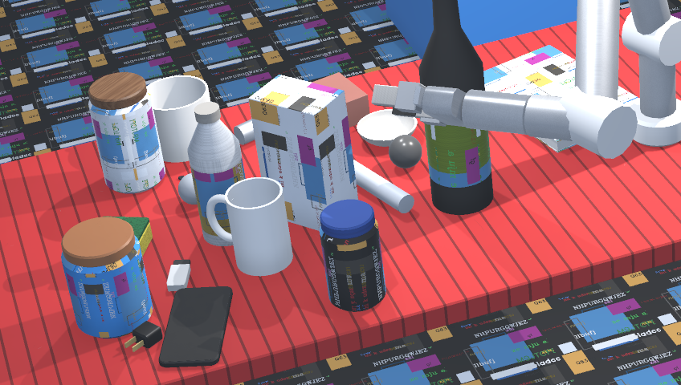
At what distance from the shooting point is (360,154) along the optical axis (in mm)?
2319

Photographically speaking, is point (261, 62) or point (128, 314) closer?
point (128, 314)

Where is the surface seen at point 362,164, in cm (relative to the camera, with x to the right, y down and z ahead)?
(2.8, -3.6, 229.7)

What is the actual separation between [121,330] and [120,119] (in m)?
0.321

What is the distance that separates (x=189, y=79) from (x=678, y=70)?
658 mm

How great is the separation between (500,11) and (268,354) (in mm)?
1883

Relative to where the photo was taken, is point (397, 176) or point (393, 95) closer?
point (393, 95)

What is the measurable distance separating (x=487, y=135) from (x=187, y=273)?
395mm

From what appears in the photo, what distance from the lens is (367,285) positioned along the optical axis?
6.594ft

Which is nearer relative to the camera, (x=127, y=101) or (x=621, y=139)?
(x=621, y=139)

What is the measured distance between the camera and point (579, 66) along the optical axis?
1864 millimetres

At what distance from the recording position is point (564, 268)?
2.058m

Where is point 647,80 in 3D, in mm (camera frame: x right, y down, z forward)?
(383, -140, 2221)

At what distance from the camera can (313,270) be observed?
2111 mm

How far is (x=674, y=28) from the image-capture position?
7.124ft

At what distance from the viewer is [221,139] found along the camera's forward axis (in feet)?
6.920

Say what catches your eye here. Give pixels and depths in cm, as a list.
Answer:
- mug [255, 225]: 207.4 cm
- jar [126, 132]: 224.5 cm

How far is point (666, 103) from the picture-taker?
223.4 centimetres
